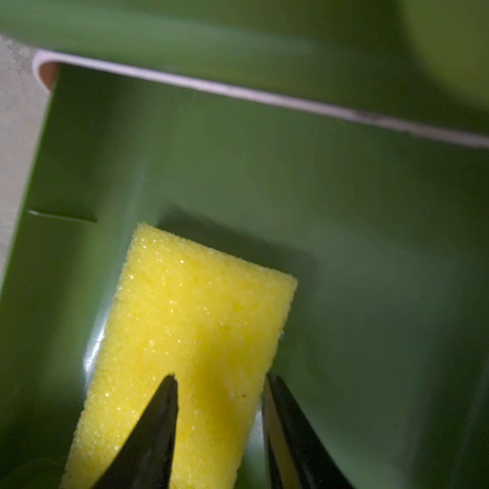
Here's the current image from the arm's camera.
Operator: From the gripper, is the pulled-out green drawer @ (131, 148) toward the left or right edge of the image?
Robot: left
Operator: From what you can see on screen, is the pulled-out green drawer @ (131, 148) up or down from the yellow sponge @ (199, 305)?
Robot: up
